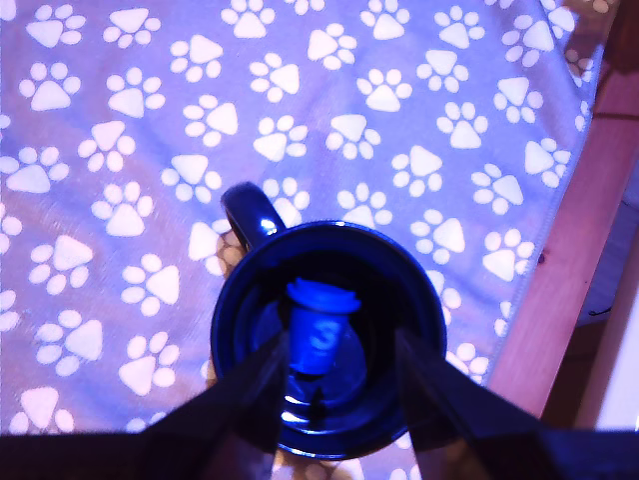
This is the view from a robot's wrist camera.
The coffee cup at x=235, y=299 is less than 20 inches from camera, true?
yes

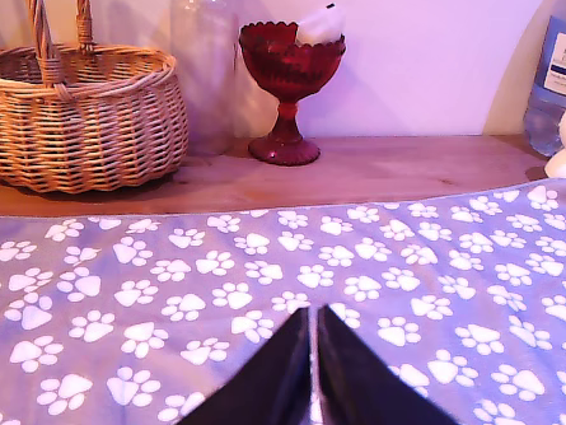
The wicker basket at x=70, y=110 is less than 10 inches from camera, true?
no

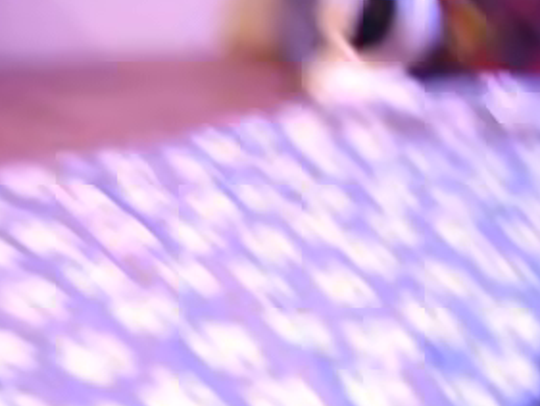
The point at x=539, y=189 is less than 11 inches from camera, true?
no

